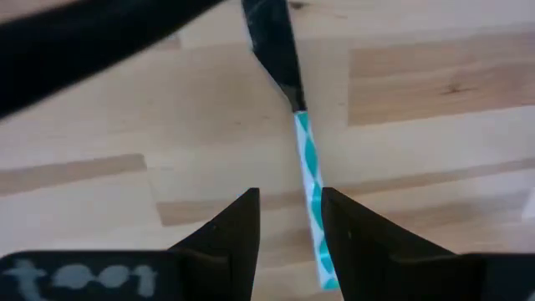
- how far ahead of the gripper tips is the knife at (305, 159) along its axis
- ~3.8 cm
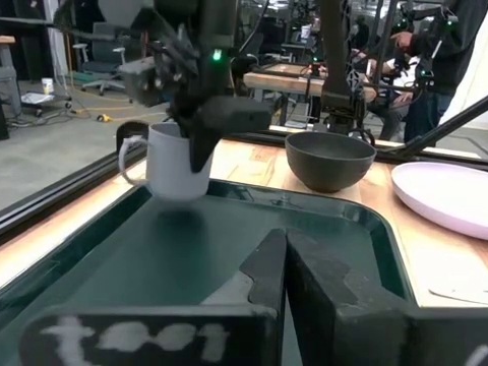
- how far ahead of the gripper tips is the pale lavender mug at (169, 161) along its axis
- ~29.2 cm
